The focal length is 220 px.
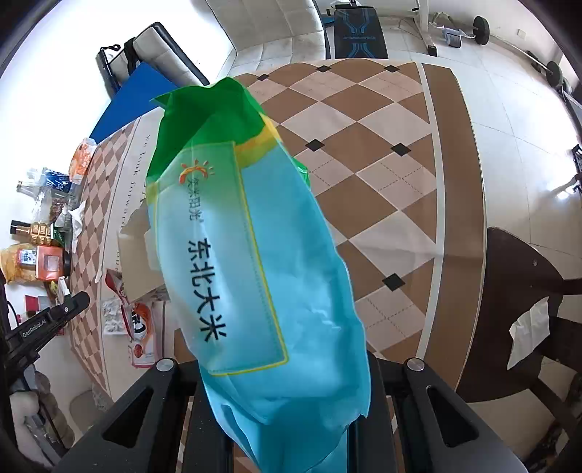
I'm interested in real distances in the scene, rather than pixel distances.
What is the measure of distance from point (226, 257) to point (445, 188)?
19.9 cm

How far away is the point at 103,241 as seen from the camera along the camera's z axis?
1.122ft

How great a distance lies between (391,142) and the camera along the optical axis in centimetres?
18.4

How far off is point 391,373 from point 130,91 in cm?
105.1

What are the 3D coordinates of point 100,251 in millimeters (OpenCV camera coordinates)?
(-395, 7, 342)

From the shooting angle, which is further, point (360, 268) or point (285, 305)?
point (360, 268)

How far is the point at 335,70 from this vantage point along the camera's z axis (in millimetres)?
210

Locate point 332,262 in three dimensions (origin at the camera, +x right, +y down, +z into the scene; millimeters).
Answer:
(11, 4, 61)

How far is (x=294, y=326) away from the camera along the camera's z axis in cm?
5.9

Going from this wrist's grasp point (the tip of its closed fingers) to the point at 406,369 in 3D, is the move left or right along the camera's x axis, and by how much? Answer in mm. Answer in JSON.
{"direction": "right", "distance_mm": 41}

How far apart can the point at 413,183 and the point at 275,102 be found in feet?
0.610

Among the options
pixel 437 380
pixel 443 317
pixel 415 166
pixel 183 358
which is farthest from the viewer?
pixel 183 358

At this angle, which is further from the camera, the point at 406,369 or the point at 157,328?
the point at 157,328

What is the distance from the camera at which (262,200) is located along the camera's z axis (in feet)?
0.199

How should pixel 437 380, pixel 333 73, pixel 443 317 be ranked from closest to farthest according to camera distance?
pixel 437 380
pixel 443 317
pixel 333 73

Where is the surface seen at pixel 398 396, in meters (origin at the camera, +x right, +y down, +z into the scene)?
(0.040, 0.055, 0.063)

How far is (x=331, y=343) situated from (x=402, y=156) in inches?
7.46

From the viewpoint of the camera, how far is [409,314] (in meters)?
0.166

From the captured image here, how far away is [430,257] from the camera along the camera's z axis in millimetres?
165

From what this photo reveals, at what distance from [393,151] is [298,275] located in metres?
0.185

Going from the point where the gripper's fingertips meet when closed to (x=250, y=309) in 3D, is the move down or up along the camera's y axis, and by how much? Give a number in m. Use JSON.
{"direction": "up", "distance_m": 0.020}

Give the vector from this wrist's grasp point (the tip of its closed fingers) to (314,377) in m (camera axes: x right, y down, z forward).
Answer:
(0.006, 0.001, -0.071)

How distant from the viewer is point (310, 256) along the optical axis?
61mm

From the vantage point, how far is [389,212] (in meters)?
0.181

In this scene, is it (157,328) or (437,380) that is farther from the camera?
(157,328)

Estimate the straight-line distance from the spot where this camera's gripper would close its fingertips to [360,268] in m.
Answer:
0.083

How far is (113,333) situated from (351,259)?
431 millimetres
